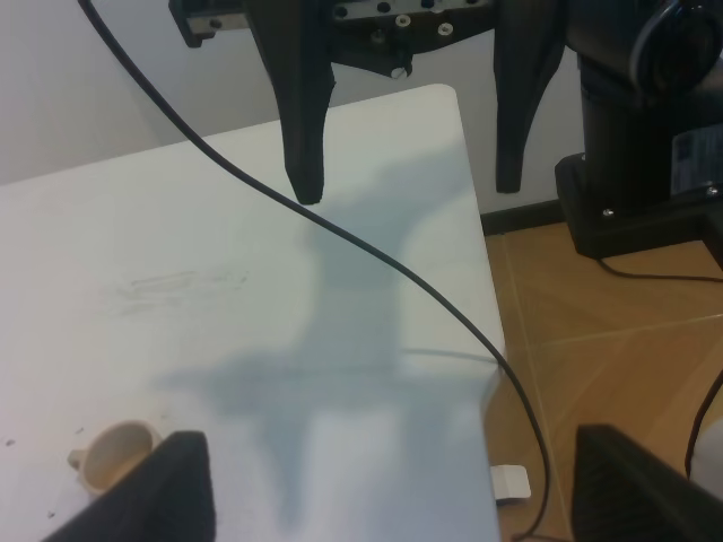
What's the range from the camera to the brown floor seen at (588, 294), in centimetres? Somewhere near 144.9 cm.
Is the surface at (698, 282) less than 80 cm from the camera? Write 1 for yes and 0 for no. 0
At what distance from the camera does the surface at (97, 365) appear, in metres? About 0.544 m from the camera.
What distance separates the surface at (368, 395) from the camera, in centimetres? Close to 45.8 cm.
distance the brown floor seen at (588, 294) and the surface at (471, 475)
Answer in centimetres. I'd say 112.7 cm.
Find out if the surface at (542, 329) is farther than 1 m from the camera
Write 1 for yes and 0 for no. 1
